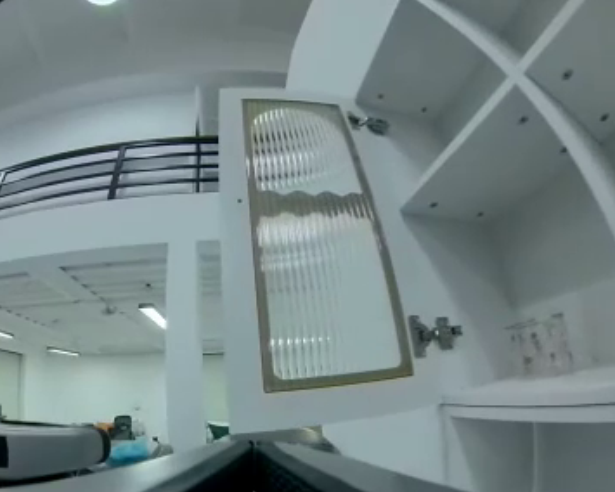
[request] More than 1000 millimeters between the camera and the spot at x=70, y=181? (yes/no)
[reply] Yes
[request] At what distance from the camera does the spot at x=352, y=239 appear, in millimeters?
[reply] 411 millimeters
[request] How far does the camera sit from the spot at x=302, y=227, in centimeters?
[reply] 40.0 centimeters
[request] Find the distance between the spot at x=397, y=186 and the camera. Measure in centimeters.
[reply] 49.7 centimeters
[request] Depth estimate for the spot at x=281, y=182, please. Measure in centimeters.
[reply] 43.5 centimeters
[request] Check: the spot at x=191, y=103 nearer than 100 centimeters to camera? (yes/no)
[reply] No
